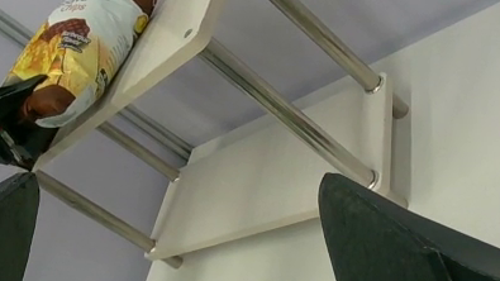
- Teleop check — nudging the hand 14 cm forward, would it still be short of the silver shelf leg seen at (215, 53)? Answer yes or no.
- Yes.
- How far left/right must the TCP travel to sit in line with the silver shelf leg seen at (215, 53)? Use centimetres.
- 3.6 cm to the right, roughly.
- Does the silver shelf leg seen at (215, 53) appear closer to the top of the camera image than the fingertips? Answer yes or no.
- Yes.
